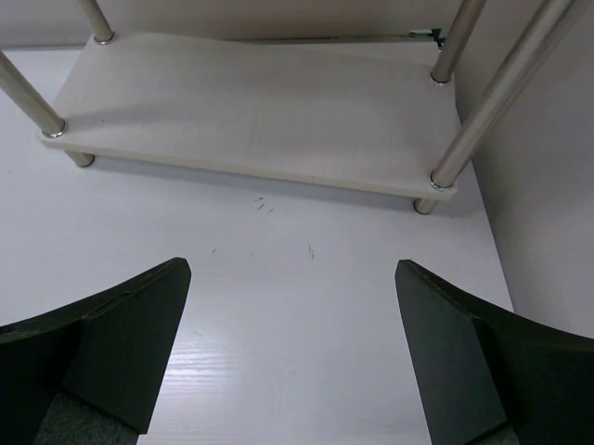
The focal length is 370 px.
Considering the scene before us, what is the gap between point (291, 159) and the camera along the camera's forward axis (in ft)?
1.383

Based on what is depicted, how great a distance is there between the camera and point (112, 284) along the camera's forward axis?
16.82 inches

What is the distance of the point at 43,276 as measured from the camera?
1.404ft

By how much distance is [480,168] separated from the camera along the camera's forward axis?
20.78 inches

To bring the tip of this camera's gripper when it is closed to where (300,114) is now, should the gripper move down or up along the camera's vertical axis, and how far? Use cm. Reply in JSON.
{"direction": "up", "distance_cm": 15.0}

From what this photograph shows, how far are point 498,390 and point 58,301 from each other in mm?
478

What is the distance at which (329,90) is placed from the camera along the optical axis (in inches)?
18.54

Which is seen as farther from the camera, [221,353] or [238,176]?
[238,176]

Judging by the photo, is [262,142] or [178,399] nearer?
[178,399]

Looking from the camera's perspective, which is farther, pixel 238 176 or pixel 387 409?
pixel 238 176

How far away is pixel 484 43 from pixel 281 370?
49.5cm

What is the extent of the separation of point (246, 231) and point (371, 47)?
1.273 ft

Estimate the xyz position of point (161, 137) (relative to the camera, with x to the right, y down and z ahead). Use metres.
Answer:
(-0.171, -0.098, 0.433)

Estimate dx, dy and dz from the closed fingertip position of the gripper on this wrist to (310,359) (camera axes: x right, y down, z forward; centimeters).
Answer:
(1.2, 13.4, 24.9)

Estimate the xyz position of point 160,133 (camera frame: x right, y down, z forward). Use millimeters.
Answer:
(-174, -103, 435)

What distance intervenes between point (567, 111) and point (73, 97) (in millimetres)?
567

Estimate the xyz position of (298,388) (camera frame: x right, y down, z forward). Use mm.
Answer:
(-7, 180, 386)

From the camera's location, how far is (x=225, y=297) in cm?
42.4

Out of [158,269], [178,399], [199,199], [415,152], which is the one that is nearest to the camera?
[158,269]

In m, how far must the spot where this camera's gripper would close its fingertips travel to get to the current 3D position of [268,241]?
0.307

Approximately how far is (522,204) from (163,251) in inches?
17.43

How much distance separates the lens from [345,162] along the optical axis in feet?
1.380

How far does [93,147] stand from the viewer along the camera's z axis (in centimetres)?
42.7

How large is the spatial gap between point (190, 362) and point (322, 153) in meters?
0.277

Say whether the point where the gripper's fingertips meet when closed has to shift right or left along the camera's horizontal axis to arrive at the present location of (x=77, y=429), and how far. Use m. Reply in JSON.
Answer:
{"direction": "left", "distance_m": 0.045}

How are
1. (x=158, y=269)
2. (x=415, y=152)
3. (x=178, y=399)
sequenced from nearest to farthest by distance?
(x=158, y=269), (x=178, y=399), (x=415, y=152)

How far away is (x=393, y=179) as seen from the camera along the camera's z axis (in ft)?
1.350
